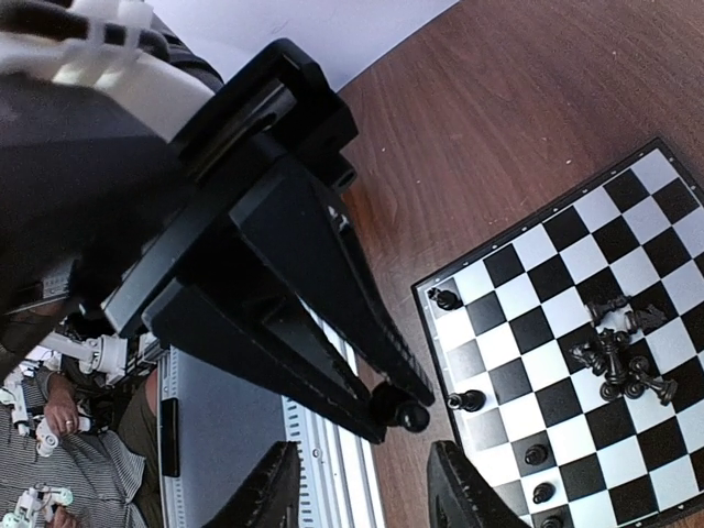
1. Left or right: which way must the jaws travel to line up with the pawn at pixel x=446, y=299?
right
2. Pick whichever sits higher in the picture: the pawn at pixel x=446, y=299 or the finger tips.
The pawn at pixel x=446, y=299.
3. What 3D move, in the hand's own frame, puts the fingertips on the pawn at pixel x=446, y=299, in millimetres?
77 to the right / 76 down / 223 forward
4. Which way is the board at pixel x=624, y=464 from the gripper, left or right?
right
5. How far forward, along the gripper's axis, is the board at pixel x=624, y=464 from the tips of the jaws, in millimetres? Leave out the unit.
55
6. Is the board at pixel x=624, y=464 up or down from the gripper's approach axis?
down
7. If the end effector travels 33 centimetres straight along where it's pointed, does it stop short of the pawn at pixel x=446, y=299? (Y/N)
N.
